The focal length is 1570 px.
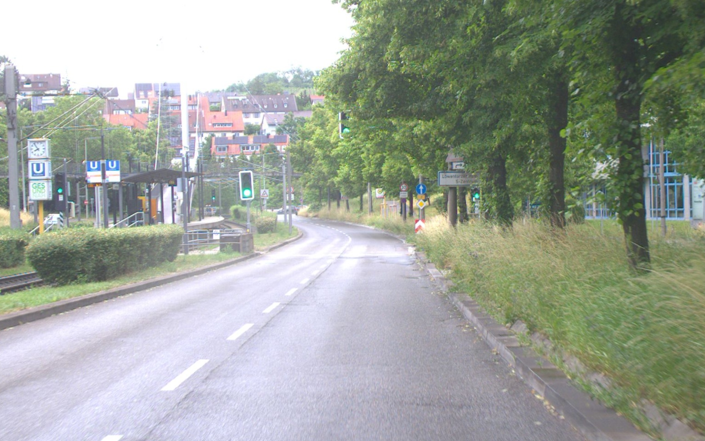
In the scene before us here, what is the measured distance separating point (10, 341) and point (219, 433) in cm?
933

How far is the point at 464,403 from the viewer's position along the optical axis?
13601 mm

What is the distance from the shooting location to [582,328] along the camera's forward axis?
1477 centimetres

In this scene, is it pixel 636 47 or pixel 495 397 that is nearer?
pixel 495 397

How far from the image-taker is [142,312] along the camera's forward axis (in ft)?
89.0

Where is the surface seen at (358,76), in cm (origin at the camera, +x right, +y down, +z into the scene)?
(13, -338, 3717)

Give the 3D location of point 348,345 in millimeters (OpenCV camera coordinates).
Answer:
(-52, 1575, 19984)

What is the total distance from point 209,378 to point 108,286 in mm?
17613

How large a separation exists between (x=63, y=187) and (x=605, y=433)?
173 feet

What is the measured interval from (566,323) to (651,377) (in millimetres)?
4831

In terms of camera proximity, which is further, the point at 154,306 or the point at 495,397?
the point at 154,306

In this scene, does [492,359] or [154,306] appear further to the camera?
[154,306]

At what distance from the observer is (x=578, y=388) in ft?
44.1

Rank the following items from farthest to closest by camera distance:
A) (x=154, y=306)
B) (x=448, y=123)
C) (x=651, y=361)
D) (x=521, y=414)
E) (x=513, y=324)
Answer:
(x=448, y=123), (x=154, y=306), (x=513, y=324), (x=521, y=414), (x=651, y=361)

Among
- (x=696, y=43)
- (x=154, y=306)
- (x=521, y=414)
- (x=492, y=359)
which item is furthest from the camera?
(x=154, y=306)

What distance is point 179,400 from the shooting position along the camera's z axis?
44.9 feet

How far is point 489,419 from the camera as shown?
41.2 ft

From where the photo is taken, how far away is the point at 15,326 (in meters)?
21.7

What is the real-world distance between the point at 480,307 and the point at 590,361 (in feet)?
36.5

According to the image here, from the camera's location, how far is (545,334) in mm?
18273

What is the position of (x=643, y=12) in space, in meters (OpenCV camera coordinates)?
(3.11, -2.21, 16.90)

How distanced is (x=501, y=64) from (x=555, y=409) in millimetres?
12208

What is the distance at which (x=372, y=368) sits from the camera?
17051 millimetres
